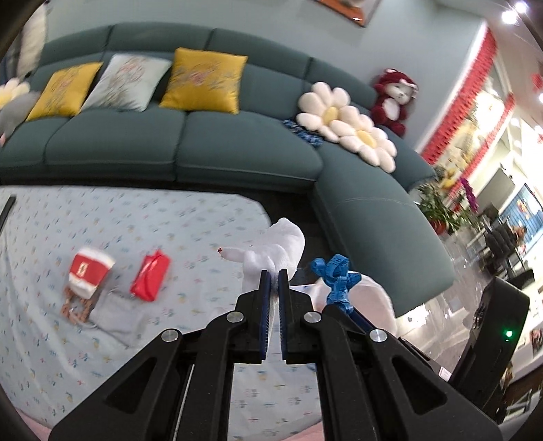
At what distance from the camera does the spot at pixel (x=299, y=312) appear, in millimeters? 84 mm
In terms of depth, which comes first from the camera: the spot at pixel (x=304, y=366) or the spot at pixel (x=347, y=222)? the spot at pixel (x=304, y=366)
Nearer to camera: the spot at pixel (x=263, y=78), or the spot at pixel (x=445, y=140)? the spot at pixel (x=263, y=78)
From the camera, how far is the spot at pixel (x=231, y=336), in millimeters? 68 mm
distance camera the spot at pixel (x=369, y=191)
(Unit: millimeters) 953 mm
